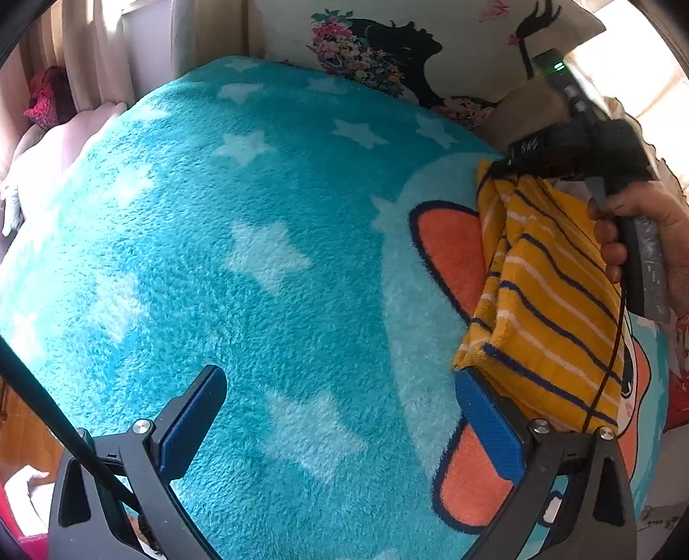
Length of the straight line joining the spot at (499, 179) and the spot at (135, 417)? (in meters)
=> ~0.341 m
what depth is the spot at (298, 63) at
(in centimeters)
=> ~27.9 cm
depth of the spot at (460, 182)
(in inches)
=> ~9.6 in
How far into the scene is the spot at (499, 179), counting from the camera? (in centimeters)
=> ~21.8 cm
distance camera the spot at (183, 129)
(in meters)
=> ~0.203 m
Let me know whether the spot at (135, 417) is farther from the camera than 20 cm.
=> Nope
